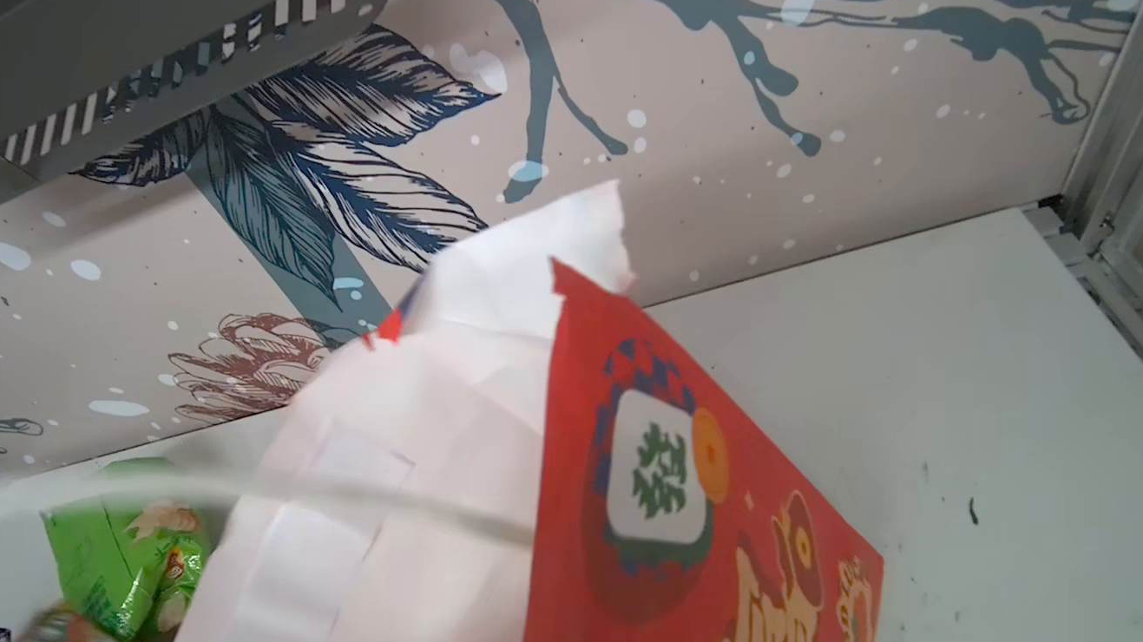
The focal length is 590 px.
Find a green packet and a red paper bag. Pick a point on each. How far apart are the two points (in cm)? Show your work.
Green packet: at (128, 550), depth: about 49.1 cm
Red paper bag: at (700, 543), depth: about 14.7 cm
Gap across the image: about 37.2 cm
Depth gap = 49.1 - 14.7 = 34.4 cm
Total distance = sqrt(gap across the image^2 + depth gap^2) = sqrt(37.2^2 + 34.4^2) = 50.7 cm
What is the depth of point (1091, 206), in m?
0.439
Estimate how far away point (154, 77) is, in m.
0.265
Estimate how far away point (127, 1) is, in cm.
21.4
